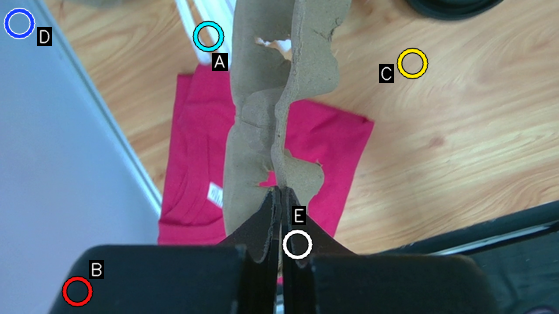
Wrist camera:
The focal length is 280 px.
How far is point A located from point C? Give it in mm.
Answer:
220 mm.
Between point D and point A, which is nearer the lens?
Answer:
Point A.
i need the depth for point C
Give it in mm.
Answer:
294 mm.
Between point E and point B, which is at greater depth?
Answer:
Point E.
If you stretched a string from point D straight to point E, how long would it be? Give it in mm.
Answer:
488 mm.
